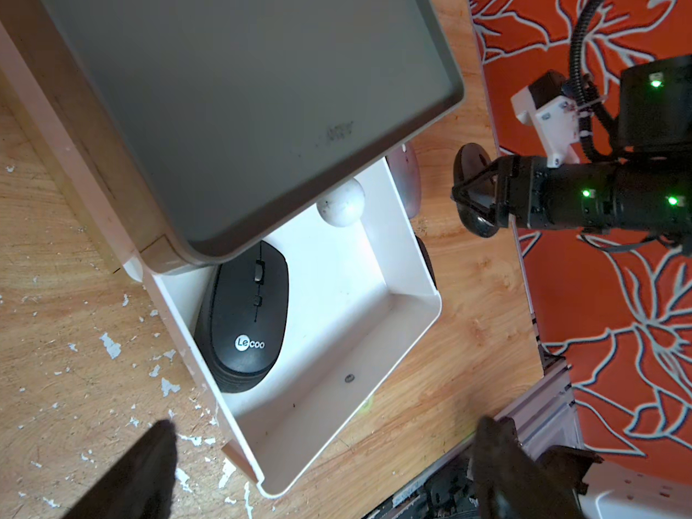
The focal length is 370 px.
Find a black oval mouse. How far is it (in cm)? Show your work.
Location: (239, 331)
Endpoints: (201, 306), (285, 326)
Span in pixels = √((285 - 201)² + (326 - 306)²) = 86 px
True span ≈ 5.9 cm
Depth = focal length × true span / span in pixels = 370 × 5.9 / 86 = 25.4 cm
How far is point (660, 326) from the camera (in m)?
0.584
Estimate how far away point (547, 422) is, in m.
0.633
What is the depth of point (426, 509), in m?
0.452
